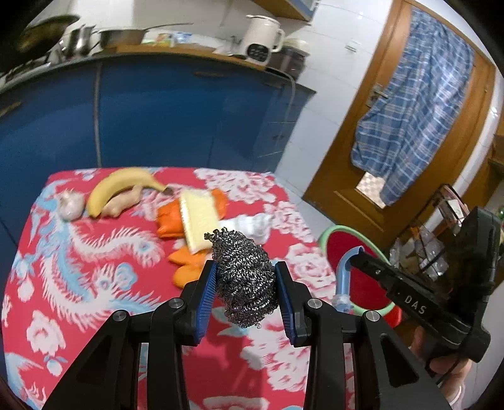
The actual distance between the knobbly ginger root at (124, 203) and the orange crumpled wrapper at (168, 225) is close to 3.8 inches.
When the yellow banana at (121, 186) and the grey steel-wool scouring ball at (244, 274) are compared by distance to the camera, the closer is the grey steel-wool scouring ball.
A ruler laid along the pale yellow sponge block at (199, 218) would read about 3.4 inches.
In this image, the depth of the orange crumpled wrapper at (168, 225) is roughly 10.1 inches.
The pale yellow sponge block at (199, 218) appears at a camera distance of 10.2 inches.
